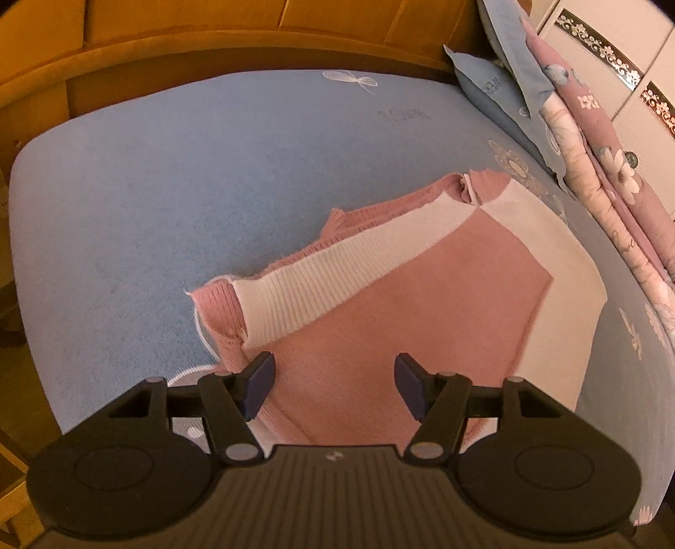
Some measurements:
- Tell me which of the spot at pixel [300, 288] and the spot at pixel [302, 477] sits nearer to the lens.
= spot at pixel [302, 477]
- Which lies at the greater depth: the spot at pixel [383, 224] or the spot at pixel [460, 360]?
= spot at pixel [383, 224]
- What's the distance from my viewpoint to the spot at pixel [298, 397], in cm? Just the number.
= 15.4
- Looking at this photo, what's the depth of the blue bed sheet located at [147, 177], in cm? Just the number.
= 20.3
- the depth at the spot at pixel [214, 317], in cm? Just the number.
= 16.3
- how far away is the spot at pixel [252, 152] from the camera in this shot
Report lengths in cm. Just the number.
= 25.5
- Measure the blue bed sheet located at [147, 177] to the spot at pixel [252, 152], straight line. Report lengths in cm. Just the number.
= 9.5
